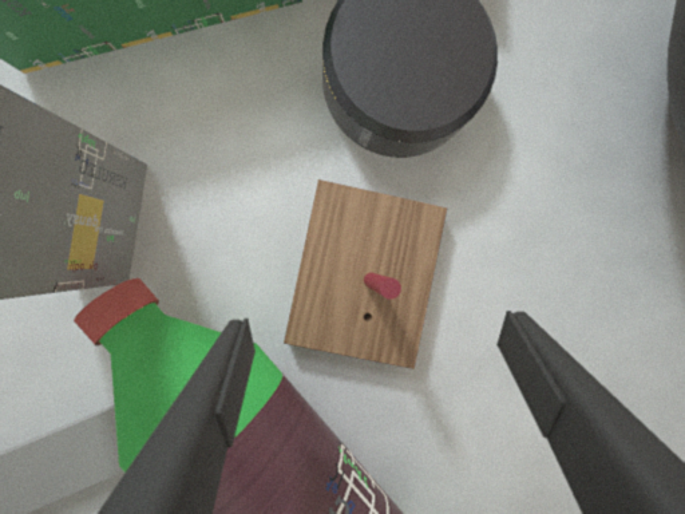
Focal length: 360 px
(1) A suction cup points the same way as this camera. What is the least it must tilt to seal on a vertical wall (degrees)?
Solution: 87
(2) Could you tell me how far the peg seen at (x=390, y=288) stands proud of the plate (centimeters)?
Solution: 5.3
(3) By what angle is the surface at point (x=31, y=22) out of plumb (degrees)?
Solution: 0
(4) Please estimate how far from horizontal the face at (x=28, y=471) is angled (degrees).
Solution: 0
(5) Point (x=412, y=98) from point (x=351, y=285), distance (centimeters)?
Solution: 9.5
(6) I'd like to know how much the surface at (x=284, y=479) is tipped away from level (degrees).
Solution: 33
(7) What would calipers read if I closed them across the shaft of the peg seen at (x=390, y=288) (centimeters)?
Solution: 0.8
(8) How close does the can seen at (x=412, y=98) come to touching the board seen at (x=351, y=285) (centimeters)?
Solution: 2.2
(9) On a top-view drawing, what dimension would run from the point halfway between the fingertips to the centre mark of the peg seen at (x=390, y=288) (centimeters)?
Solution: 1.4
